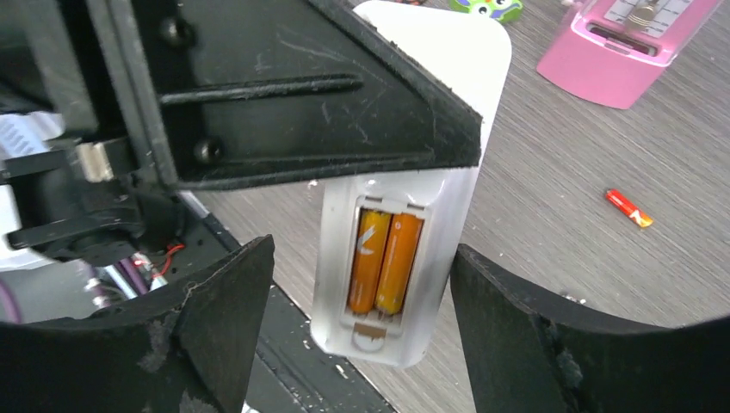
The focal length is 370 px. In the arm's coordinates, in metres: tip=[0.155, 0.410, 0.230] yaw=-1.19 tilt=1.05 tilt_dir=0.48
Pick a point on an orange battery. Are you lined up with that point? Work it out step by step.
Orange battery: at (406, 225)
Spot straight below the gripper: (359, 249)
Gap right in the image ≈ 0.021 m
Gap up in the image ≈ 0.006 m
Image right, in the arm's axes = (cos(yaw), sin(yaw)) = (cos(-1.19), sin(-1.19)) = (0.372, -0.928)
Image up, in the arm's axes = (-sin(yaw), cos(yaw)) = (0.928, 0.372)
Move = gap right * image right + gap up * image up = 0.021 * (0.372, -0.928) + 0.006 * (0.928, 0.372) = (0.013, -0.017) m
New position = tip + move = (0.155, 0.410) + (0.013, -0.017) = (0.168, 0.393) m
Distance to move = sqrt(0.013^2 + (-0.017)^2) = 0.021 m
Lined up (within 0.02 m)? 0.021 >= 0.02, so no
